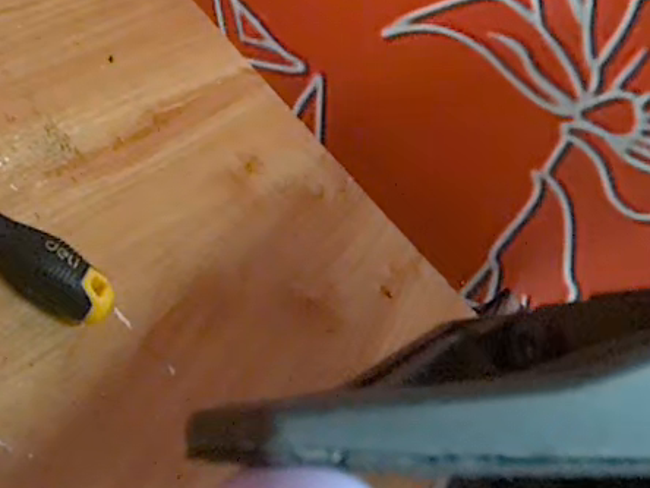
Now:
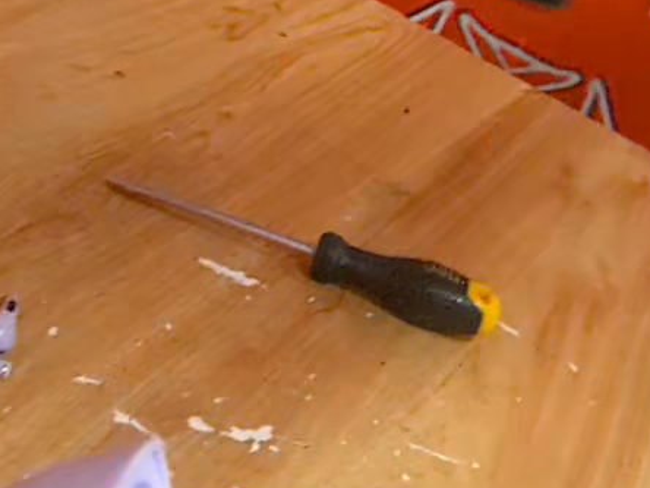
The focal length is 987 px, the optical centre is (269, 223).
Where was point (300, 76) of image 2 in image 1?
out of view
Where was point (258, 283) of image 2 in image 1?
out of view
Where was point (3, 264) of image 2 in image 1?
out of view
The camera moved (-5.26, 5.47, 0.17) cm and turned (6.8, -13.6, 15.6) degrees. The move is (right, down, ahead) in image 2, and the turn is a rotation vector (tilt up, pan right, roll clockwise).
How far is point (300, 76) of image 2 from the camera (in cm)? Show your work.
In image 1: out of view, so can't triangulate
Estimated depth: about 62.0 cm
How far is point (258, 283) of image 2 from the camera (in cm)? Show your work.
In image 1: out of view, so can't triangulate
Estimated depth: about 44.2 cm
